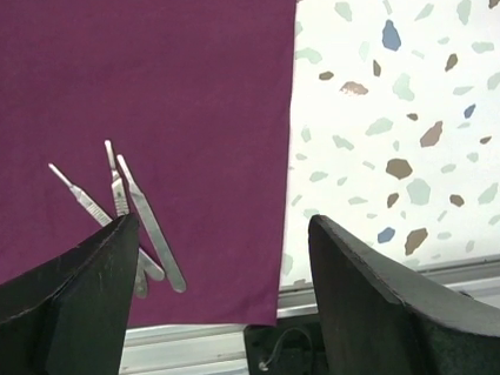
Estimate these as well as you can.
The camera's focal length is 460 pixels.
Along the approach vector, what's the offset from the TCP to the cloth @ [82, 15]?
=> Along the tool axis, the cloth @ [82, 15] sits beyond the tool tip by 0.190 m.
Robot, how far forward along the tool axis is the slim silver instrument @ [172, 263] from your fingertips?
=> Measured along the approach axis, the fingertips are short of the slim silver instrument @ [172, 263] by 0.098 m.
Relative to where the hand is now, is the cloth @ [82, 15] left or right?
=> The side of the gripper that the cloth @ [82, 15] is on is the left.
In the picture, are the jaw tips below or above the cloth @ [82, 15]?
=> In the picture, the jaw tips are below the cloth @ [82, 15].
